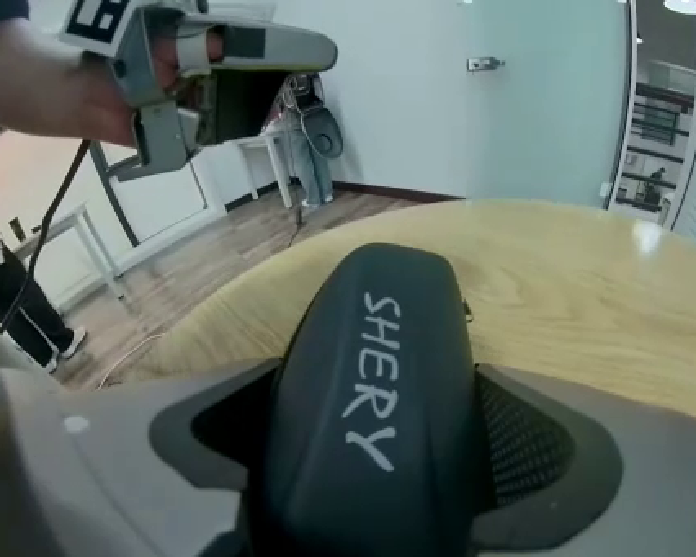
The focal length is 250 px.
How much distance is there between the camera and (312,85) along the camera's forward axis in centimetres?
159.8

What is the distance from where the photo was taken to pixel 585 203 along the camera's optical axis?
1.015 metres

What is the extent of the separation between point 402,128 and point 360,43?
739 millimetres

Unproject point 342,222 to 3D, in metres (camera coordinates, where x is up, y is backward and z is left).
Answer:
(0.425, -1.861, 0.048)

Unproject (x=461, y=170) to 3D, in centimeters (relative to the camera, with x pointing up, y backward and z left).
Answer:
(72.7, -146.2, -76.9)

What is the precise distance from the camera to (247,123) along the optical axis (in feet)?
0.599

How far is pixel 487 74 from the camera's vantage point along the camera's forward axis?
3.175ft

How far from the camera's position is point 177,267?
76.19 inches

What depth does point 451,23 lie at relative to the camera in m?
0.893

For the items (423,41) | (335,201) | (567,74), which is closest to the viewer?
(567,74)

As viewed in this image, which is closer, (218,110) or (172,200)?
(218,110)

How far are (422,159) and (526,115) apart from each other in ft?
2.576

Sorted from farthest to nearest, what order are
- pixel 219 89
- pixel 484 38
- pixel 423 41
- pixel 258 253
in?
pixel 258 253 > pixel 423 41 > pixel 484 38 > pixel 219 89

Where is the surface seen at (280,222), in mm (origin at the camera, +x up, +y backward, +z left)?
(480, -2123, 605)

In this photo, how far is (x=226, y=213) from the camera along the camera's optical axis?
2.636 m

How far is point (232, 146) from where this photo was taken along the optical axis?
7.734 feet

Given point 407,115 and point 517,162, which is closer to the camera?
point 517,162

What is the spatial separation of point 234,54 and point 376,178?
2069 millimetres

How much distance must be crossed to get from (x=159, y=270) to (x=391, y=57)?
253.8 cm

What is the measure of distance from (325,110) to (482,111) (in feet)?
3.927

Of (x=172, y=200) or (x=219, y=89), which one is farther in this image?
(x=172, y=200)

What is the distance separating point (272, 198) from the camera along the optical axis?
2.688 metres

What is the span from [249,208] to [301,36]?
278.5 centimetres
